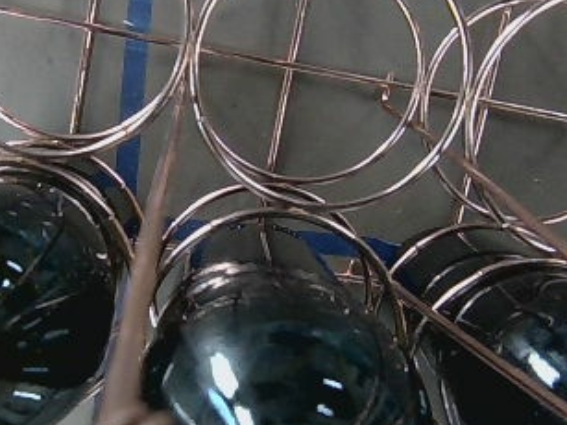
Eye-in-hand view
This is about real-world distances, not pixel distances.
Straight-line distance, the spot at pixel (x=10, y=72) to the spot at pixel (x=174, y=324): 0.203 m.
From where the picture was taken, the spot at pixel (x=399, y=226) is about 0.387 m away.
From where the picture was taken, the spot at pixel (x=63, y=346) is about 0.208 m away.
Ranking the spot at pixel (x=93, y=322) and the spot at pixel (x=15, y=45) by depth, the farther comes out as the spot at pixel (x=15, y=45).
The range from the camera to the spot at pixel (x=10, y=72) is 0.362 m.
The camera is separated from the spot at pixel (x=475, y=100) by 0.372 m.
